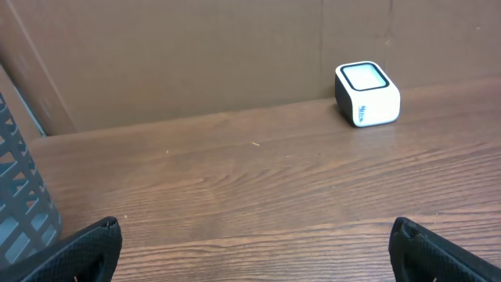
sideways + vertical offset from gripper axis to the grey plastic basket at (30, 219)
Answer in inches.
left: 8.6 in / down: 4.2 in
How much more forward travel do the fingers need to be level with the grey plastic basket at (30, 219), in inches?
about 4.6 in
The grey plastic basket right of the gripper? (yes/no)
no
